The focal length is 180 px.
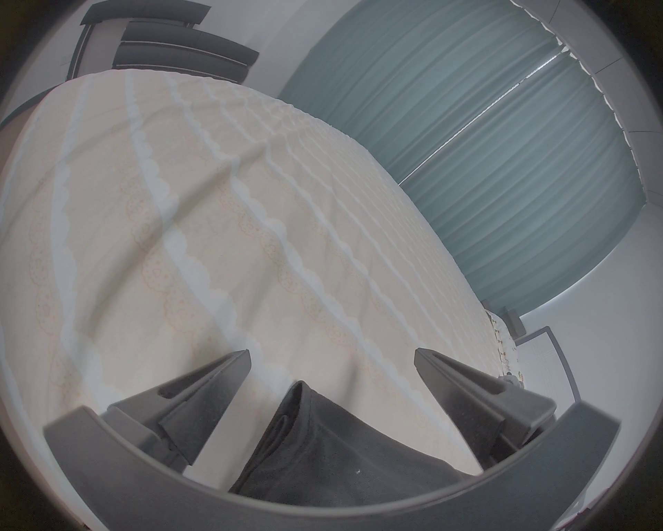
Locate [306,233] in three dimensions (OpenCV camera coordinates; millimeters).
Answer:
(-24, -32, 174)

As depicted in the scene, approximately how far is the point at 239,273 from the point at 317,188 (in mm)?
183

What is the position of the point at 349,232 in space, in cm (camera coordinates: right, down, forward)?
(2.5, -4.4, 23.6)

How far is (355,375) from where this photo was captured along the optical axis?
126 millimetres

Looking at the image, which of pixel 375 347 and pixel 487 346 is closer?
pixel 375 347

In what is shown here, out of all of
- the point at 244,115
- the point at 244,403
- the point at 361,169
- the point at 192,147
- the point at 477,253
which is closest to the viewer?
the point at 244,403

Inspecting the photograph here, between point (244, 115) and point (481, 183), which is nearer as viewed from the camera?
point (244, 115)

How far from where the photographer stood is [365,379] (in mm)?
129

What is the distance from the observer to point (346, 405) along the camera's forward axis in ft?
0.350

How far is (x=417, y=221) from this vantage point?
741 mm

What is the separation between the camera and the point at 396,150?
1.272 metres

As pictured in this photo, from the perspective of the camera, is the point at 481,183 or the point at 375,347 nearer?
the point at 375,347

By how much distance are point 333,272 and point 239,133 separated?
21.9 centimetres

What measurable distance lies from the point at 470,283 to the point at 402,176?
1128mm

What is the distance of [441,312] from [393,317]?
0.210 metres

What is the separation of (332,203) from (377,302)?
0.150m

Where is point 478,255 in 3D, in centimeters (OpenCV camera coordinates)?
(124.9, -8.4, 126.0)

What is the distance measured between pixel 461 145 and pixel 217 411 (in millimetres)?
1717

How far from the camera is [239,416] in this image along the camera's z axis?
0.069 meters

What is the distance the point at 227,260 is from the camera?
10.7 cm

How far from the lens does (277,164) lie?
20.9 cm

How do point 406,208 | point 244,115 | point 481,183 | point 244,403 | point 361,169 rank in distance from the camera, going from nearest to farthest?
point 244,403 < point 244,115 < point 361,169 < point 406,208 < point 481,183

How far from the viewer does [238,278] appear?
0.349 ft
